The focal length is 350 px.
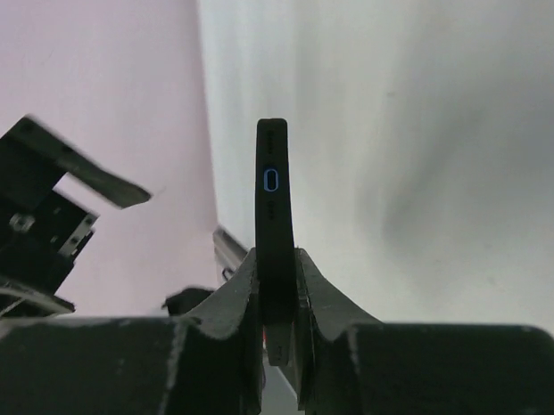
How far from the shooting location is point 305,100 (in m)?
0.374

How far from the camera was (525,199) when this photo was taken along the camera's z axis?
183 millimetres

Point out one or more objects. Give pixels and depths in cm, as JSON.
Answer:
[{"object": "phone", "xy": [273, 200], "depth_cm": 12.2}]

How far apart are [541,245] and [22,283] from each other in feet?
1.055

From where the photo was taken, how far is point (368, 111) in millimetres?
284

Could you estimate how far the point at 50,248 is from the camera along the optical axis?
0.285 metres

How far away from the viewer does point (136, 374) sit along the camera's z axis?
3.1cm

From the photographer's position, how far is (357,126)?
0.301 metres

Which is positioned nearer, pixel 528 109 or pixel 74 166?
pixel 528 109

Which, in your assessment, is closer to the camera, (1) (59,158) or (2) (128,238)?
(1) (59,158)

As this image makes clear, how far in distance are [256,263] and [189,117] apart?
29.30 inches

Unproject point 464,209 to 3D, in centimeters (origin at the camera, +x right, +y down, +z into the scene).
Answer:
(11.8, 0.1, 21.7)

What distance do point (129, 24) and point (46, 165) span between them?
559mm

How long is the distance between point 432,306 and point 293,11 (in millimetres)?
320

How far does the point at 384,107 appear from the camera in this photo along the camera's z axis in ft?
0.874

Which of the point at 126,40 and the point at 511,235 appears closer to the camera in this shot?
the point at 511,235

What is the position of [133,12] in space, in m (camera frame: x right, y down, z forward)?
(-0.291, -0.395, 0.710)

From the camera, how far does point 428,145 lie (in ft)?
0.769
